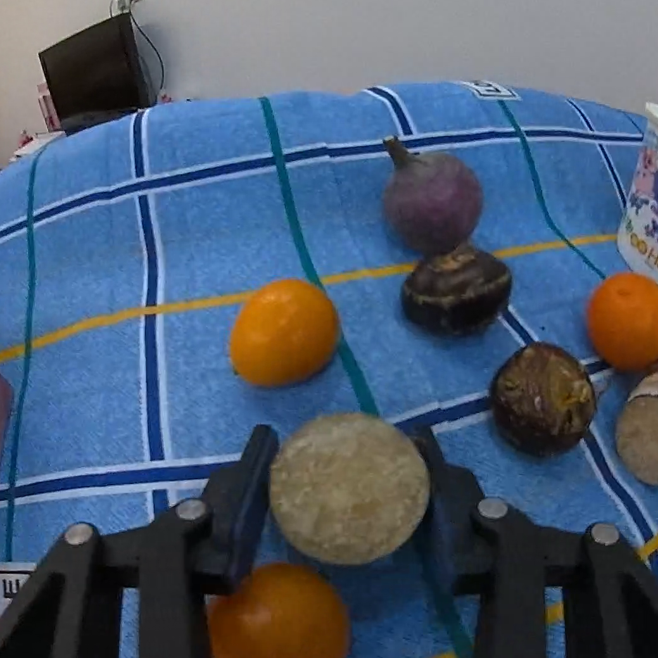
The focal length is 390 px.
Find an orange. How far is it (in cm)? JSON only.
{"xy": [283, 337], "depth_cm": 12.9}
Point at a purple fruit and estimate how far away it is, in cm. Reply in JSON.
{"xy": [431, 195], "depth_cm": 16.3}
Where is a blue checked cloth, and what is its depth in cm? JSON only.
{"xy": [163, 212], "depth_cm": 18.5}
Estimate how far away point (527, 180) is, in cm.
21.1
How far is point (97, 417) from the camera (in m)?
0.131
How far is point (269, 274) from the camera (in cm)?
18.2
